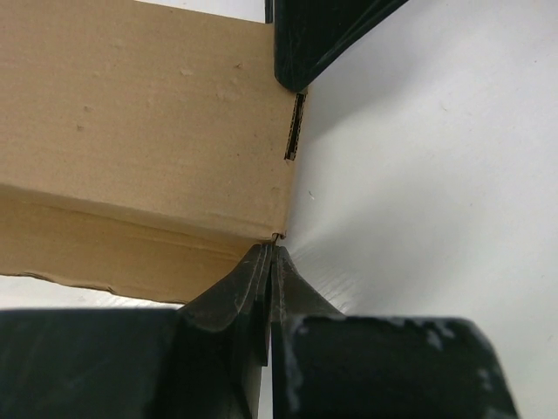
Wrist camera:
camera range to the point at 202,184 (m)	0.138
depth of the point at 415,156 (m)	0.199
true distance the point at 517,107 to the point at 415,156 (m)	0.071
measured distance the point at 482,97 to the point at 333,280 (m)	0.142
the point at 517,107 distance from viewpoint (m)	0.203
